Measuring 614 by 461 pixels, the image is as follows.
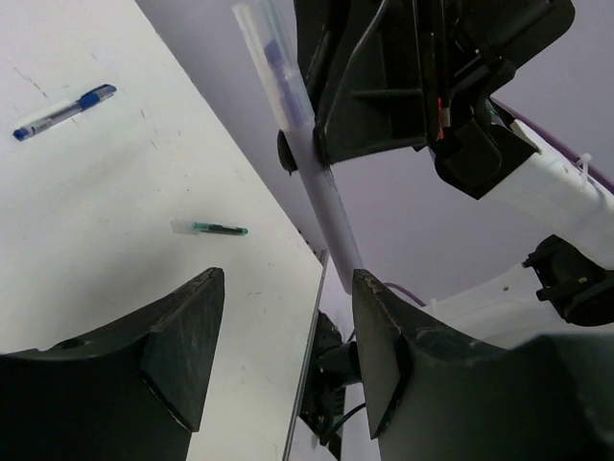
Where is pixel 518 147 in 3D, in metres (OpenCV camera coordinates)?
(0.161, -0.064, 0.274)

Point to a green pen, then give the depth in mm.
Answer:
[209, 230], 496 mm

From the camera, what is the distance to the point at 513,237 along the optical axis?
745 millimetres

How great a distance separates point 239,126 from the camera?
2.276 feet

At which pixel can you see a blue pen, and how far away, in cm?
(62, 112), 36.4 cm

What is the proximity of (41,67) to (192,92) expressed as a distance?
24.8cm

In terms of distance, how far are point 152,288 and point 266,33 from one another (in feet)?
1.077

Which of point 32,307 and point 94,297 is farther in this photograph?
point 94,297

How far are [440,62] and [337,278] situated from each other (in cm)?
64.3

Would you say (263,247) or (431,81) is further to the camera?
(263,247)

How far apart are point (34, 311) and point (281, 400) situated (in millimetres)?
316

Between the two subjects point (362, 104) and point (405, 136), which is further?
point (405, 136)

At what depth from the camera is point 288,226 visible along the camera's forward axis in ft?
2.299

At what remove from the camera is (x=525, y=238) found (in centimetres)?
74.3

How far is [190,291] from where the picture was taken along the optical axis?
114 mm

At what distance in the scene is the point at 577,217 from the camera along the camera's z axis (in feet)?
1.074

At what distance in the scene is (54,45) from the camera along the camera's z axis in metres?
0.393

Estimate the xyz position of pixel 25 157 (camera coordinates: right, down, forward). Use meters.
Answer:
(-0.236, -0.066, 0.321)

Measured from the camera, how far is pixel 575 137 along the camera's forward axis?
61.3cm
